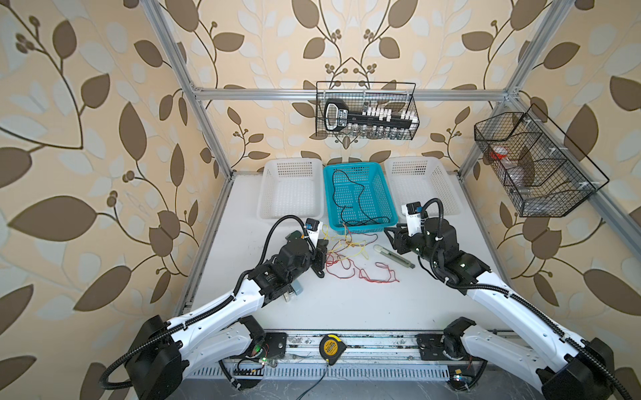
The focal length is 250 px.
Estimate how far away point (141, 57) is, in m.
0.715
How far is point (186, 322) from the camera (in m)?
0.448
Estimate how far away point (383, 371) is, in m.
0.715
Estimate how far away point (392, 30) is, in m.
0.784
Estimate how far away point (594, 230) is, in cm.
63.9
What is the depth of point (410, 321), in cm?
80.4
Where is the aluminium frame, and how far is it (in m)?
(624, 216), 0.560 m
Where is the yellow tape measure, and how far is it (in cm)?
(331, 346), 72.5 cm
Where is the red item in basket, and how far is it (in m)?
(500, 153), 0.819 m
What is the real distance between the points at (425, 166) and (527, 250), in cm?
51.1
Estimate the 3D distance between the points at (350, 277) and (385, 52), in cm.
79.2
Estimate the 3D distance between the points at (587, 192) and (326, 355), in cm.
81.7
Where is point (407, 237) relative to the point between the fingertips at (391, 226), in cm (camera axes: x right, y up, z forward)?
2.2, -2.0, -10.0
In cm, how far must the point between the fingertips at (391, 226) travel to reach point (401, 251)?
11.0
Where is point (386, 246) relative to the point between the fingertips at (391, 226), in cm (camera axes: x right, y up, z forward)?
2.8, -10.2, 18.2
